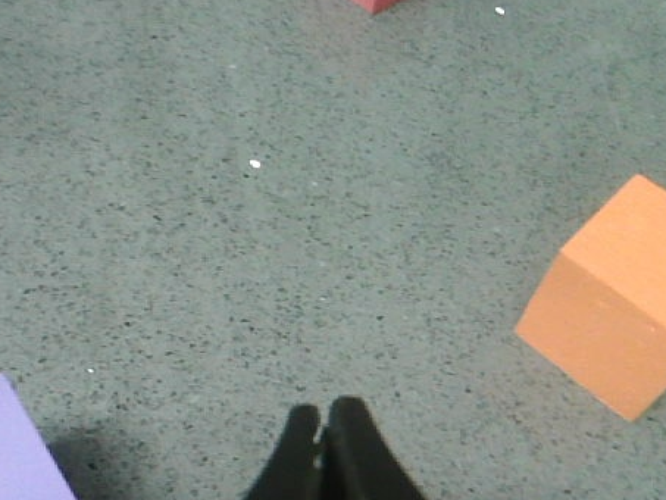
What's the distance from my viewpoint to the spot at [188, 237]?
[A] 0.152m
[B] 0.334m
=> B
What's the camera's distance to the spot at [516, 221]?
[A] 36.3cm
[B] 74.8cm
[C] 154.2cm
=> A
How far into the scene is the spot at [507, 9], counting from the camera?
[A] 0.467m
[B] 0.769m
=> A
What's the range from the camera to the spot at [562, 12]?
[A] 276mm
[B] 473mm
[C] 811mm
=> B
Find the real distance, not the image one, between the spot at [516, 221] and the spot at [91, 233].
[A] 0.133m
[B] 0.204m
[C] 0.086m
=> B
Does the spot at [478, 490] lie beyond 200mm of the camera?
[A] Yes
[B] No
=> A
